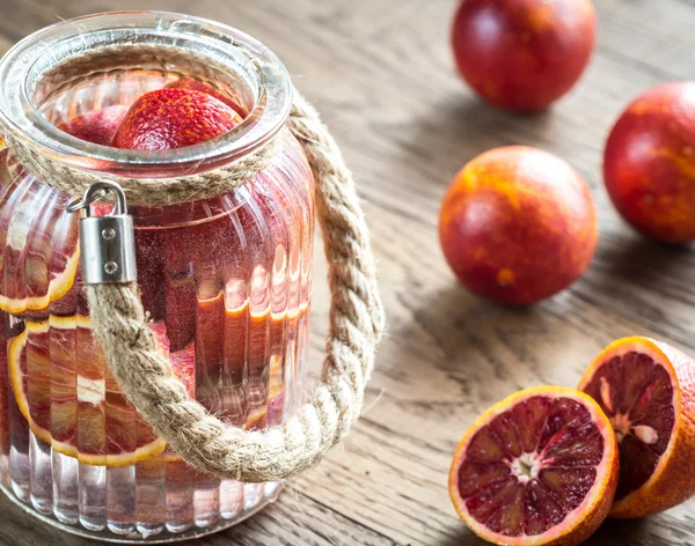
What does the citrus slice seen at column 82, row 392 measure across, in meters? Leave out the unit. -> 0.069
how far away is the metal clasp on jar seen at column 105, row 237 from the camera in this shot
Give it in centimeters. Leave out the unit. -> 52.6
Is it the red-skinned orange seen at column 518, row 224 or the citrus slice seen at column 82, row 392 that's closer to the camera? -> citrus slice
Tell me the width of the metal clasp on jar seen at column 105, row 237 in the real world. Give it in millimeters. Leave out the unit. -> 18
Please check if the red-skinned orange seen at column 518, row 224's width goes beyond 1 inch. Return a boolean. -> true
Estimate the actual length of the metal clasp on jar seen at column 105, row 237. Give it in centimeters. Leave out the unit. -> 3.4
